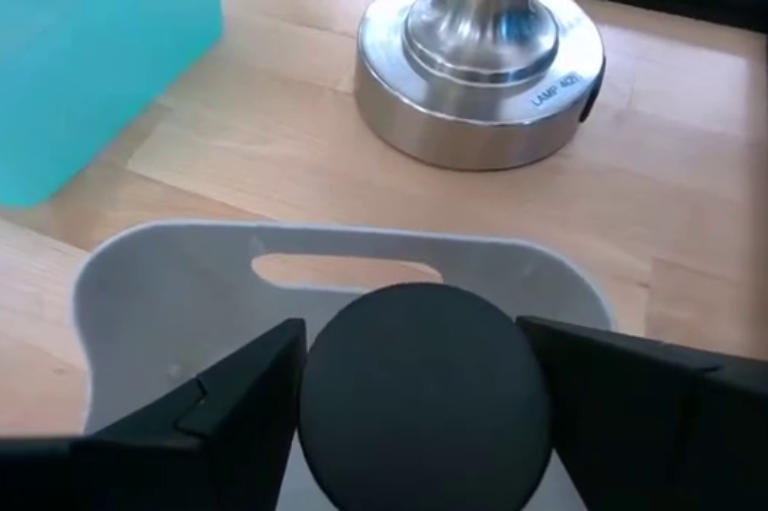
Which side of the blue block at (x=39, y=71) would I tap, right or left as seen in the image, to move it closer to the black round cap at (x=426, y=405)?
Left
Does the black round cap at (x=426, y=405) fail to be farther from the lens than the blue block at (x=39, y=71)?
Yes
If someone crossed the blue block at (x=39, y=71) over to the gripper's opposite side, would it move right or left as seen by the camera?
Right
Suppose the picture is drawn on a screen starting at its top row. Which shows up first, the black round cap at (x=426, y=405) or the blue block at (x=39, y=71)?
The blue block
To make 'the blue block at (x=39, y=71) is ___ the camera than the black round cap at (x=426, y=405)' true, which would you put in the blank, closer to or farther from?
Farther from
